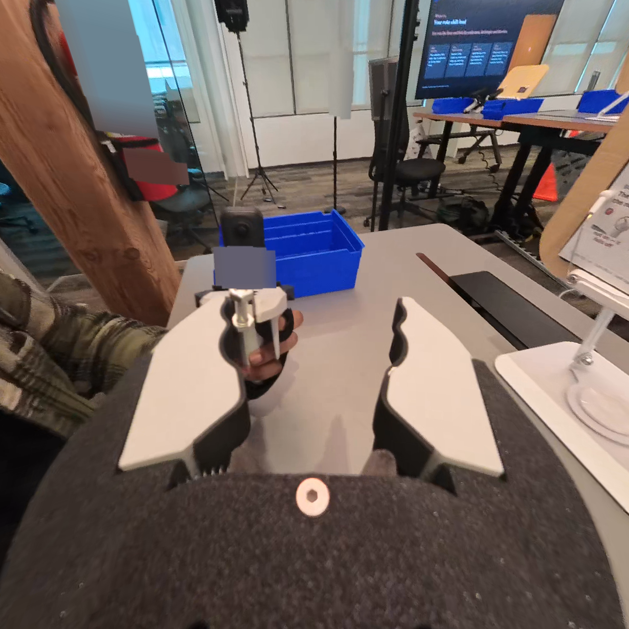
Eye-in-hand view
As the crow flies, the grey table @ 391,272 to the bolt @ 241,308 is 51.1 centimeters.
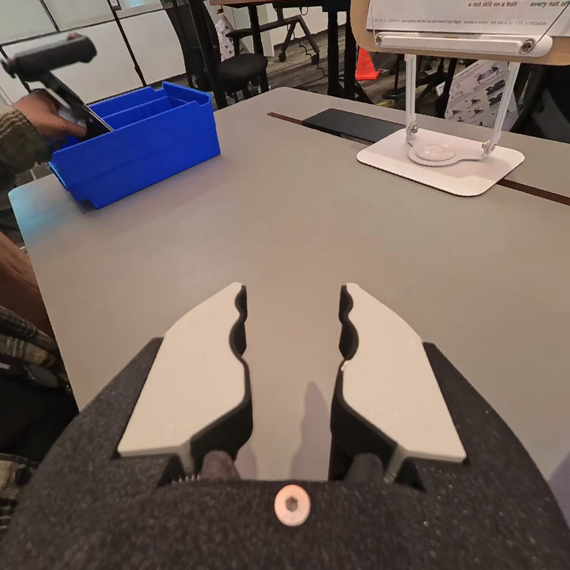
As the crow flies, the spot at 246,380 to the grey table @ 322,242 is 32.4 centimeters.
